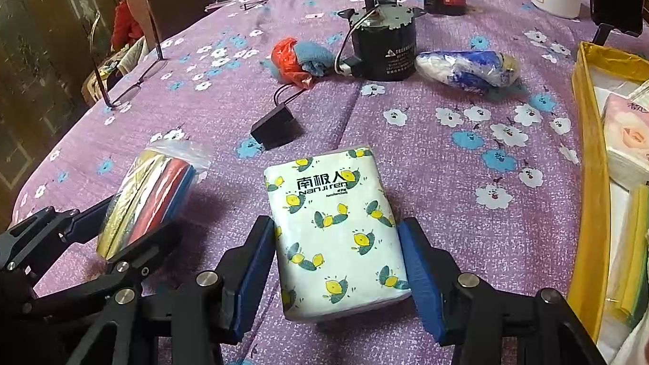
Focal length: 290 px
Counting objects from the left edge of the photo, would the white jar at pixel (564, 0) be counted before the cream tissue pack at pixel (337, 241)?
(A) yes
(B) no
B
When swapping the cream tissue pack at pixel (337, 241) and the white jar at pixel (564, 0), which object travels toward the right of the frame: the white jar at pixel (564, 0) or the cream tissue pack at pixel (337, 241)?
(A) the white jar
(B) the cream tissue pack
B
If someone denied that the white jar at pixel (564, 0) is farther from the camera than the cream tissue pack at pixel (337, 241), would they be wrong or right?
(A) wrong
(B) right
A
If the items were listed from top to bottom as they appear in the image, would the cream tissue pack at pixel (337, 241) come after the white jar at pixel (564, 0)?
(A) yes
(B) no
A
